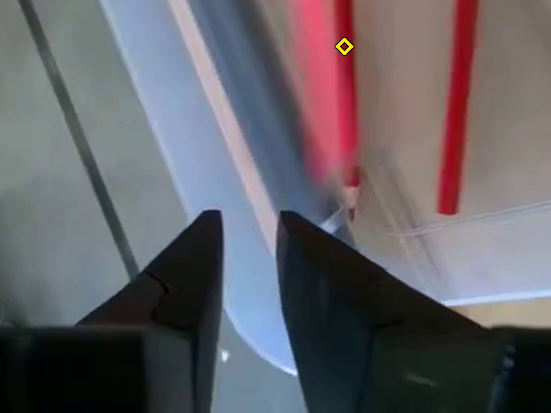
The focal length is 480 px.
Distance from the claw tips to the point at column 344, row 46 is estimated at 104 millimeters.
